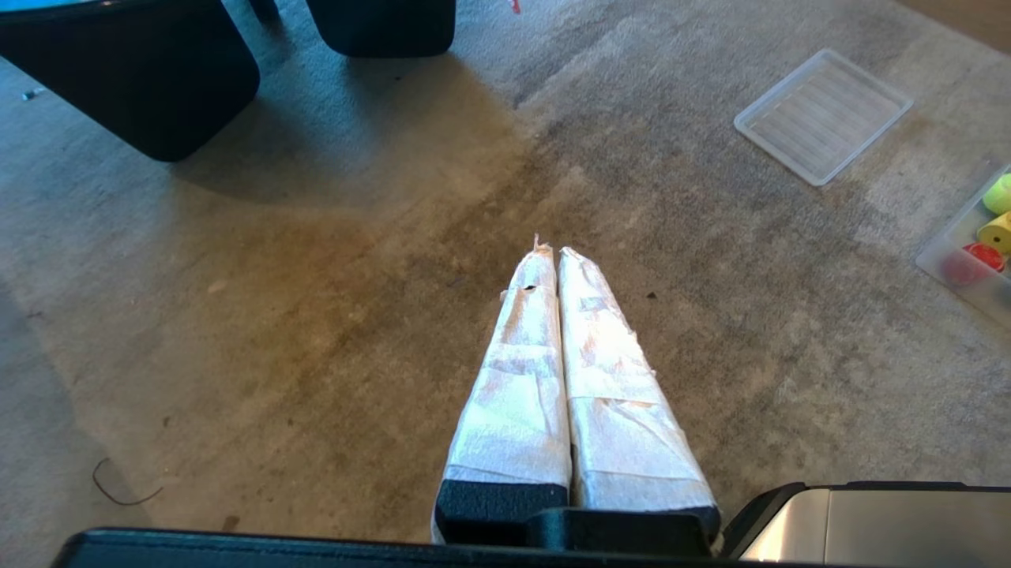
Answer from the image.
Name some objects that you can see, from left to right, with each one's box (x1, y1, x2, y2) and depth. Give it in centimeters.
- black plastic bin: [0, 0, 260, 162]; 74.1 cm
- clear plastic container: [735, 49, 913, 186]; 86.4 cm
- clear plastic container: [915, 166, 1011, 329]; 72.5 cm
- red toy: [941, 242, 1005, 286]; 69.9 cm
- yellow spool: [977, 213, 1011, 255]; 72.5 cm
- green ball: [983, 174, 1011, 215]; 73.9 cm

